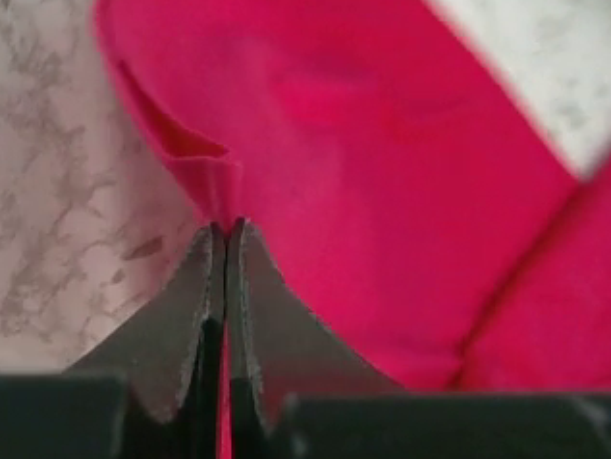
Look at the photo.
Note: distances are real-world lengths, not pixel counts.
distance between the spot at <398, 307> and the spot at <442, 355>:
4.8 centimeters
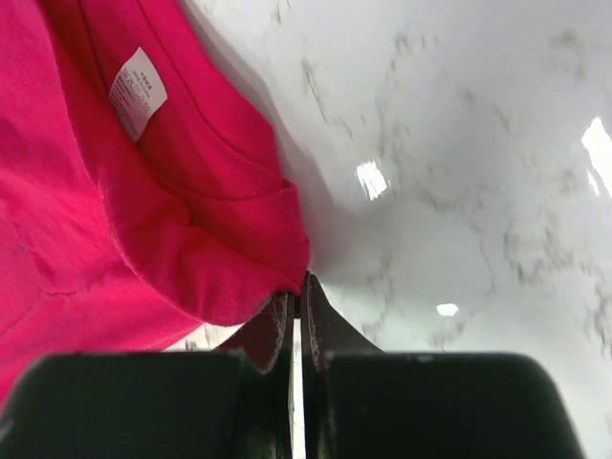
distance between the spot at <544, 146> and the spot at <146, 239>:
13.3 centimeters
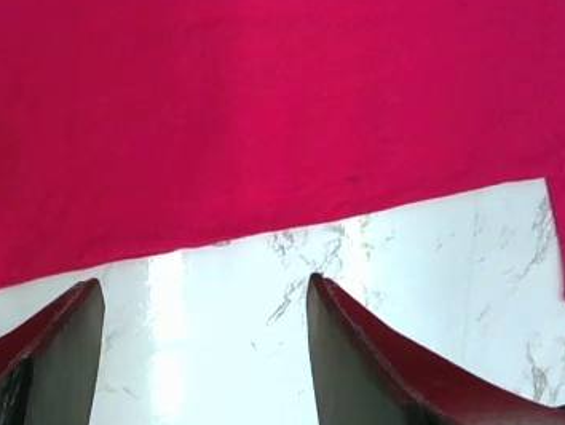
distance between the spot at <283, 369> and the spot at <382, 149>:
13.4 centimeters
